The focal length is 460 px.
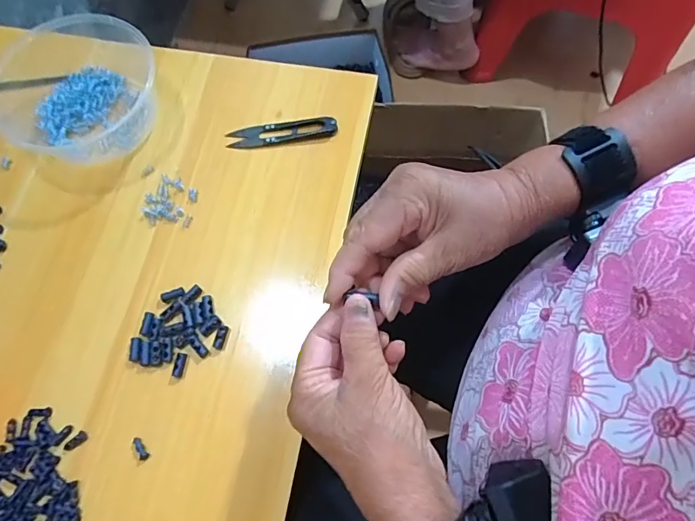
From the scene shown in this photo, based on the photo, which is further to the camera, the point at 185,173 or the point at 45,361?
the point at 185,173

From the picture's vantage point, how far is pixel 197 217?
406 mm

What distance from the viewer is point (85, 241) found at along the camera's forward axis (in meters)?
0.403

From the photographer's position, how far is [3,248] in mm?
398

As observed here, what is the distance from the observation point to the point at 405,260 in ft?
0.899

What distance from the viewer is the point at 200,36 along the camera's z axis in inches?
45.95

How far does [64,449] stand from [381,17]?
45.01 inches

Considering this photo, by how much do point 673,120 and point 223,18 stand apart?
4.003 feet

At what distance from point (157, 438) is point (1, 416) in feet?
0.397

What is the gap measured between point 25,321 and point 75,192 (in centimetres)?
12.0

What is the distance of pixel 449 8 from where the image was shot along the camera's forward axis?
2.892 feet

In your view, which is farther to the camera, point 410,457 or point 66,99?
point 66,99

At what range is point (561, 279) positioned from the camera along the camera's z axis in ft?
1.000

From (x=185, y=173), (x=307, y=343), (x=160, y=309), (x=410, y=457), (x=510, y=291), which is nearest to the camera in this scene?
(x=410, y=457)

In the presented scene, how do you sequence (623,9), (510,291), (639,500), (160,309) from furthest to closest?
(623,9) → (160,309) → (510,291) → (639,500)

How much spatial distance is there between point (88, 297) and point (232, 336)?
5.13 inches

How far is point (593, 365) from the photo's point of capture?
207mm

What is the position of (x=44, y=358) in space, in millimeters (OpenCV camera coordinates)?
(-241, 78, 365)

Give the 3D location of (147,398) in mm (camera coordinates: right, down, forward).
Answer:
(-154, 106, 352)

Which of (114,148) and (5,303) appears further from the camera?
(114,148)

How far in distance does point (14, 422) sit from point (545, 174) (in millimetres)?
417

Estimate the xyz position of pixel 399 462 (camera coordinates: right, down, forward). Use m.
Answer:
(0.026, 0.102, 0.231)

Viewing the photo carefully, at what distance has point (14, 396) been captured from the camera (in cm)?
35.3
